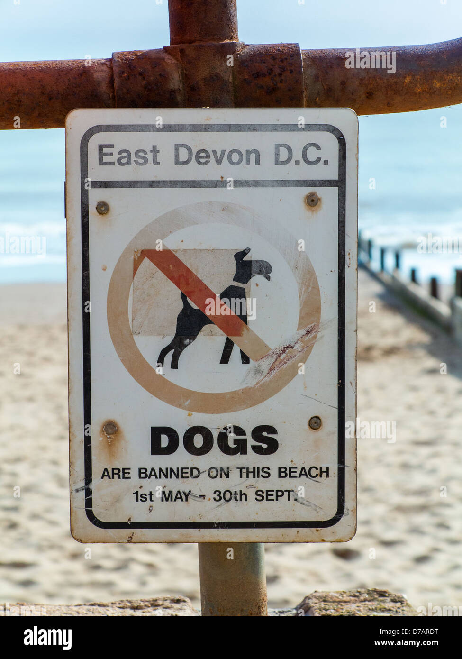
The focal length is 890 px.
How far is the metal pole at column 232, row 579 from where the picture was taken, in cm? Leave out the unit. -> 64.1
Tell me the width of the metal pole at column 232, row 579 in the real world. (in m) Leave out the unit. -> 0.047
